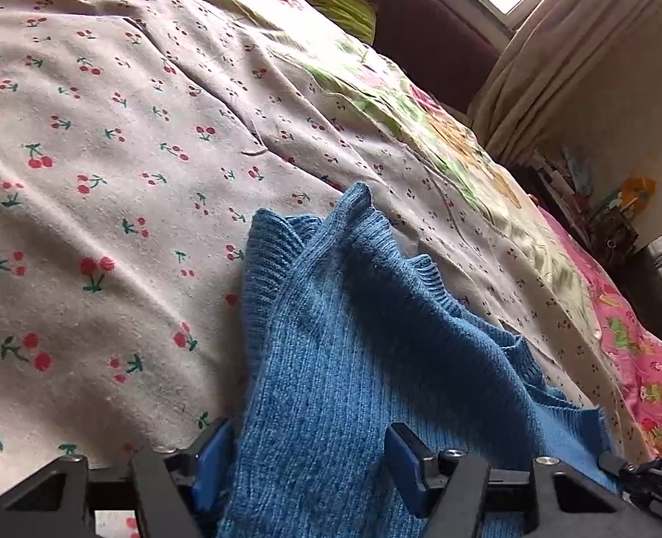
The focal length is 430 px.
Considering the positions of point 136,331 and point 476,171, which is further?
point 476,171

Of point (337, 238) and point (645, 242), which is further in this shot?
point (645, 242)

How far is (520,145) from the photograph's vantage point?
70.60 inches

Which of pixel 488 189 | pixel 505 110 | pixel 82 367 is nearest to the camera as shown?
pixel 82 367

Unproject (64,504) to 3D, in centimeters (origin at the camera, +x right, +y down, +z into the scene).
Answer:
(-5.3, 4.5, 6.4)

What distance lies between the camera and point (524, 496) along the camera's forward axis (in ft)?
0.277

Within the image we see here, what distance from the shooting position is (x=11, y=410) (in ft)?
0.348

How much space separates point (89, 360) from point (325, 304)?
0.334 ft

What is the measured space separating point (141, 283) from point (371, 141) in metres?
0.359

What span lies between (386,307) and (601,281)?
1.046 meters

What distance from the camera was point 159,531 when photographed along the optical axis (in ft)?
0.195

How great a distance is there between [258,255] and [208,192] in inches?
2.41

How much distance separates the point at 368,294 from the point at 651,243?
1.646 meters

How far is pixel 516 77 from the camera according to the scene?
5.619 feet

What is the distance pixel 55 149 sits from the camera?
0.165m

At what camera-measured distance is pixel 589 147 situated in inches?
72.60

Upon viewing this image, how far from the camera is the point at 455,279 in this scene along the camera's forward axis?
34.9 centimetres

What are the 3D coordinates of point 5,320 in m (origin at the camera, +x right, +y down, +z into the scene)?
(-0.112, 0.014, 0.117)

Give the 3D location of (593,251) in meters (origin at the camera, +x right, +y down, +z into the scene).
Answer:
(0.965, -0.098, 1.375)

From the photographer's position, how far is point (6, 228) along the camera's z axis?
0.419ft

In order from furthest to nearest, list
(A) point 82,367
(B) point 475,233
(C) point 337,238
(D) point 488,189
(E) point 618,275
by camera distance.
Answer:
(E) point 618,275
(D) point 488,189
(B) point 475,233
(C) point 337,238
(A) point 82,367

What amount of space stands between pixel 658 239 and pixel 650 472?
1.474 meters

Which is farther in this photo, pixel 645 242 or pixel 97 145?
pixel 645 242
